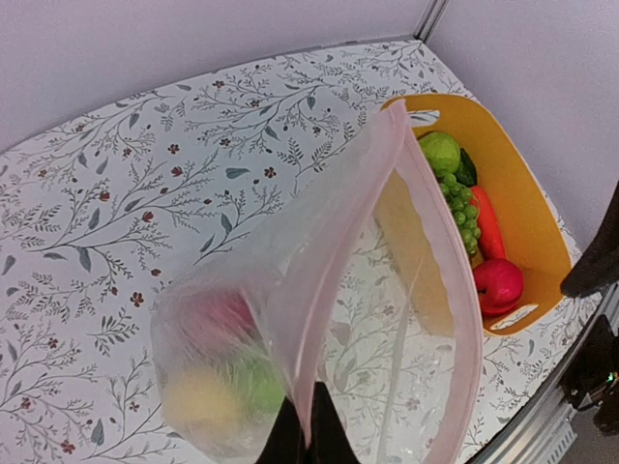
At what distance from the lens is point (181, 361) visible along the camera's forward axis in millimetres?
321

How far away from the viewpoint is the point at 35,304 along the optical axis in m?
0.309

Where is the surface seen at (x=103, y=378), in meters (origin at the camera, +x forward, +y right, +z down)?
(0.297, -0.227, 0.169)

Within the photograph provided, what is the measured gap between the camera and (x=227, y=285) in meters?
0.347

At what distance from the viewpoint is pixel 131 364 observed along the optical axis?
0.310 meters

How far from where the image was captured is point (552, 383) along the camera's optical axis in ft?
1.249

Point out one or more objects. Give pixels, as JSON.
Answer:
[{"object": "pink zipper strip", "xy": [326, 290]}]

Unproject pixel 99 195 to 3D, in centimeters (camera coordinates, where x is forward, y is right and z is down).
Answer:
(38.2, -27.8, -4.3)

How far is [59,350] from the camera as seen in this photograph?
0.969 ft

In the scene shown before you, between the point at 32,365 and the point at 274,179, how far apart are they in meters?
0.402

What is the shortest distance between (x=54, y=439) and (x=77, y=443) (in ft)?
0.110

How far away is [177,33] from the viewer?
41.7 cm

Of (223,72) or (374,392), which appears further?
(223,72)

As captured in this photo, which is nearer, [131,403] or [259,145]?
[131,403]

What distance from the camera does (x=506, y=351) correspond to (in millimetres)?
392

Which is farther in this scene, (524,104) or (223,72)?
(524,104)

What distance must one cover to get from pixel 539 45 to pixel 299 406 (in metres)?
0.728

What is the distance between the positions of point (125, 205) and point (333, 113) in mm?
339
